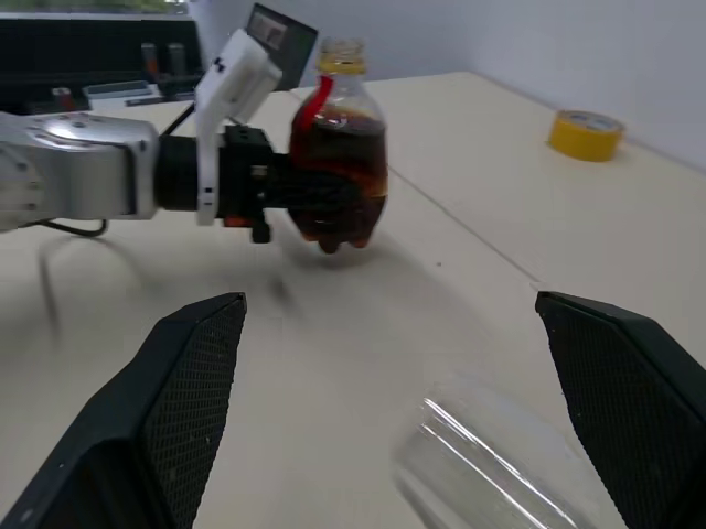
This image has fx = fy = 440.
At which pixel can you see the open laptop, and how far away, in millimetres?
I can't find the open laptop in this picture.
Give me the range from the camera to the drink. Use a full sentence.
As far as I can tell, the drink is 299 mm from the camera.
